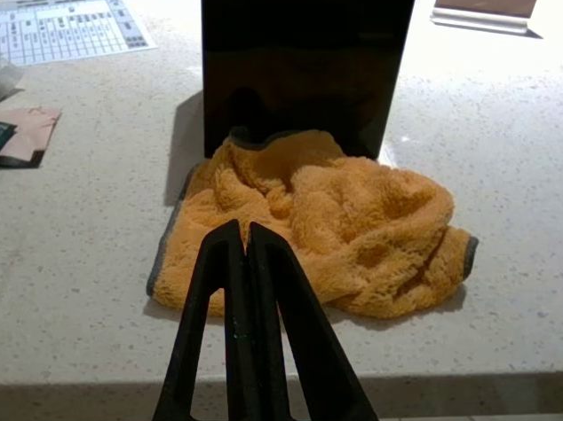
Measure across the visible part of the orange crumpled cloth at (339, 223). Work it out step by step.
Physical size: about 17.7 cm
Endpoints: (171, 216), (463, 229)
Apparent size = sqrt((463 - 171)^2 + (229 - 216)^2) = 292 px
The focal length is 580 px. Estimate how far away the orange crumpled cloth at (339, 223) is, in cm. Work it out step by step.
Depth = focal length * physical size / apparent size = 580 * 17.7 / 292 = 35.2 cm
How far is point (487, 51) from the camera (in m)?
0.591
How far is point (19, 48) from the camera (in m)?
0.620
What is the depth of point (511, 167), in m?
0.430
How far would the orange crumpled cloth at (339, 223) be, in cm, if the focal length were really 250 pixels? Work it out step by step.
Depth = focal length * physical size / apparent size = 250 * 17.7 / 292 = 15.2 cm
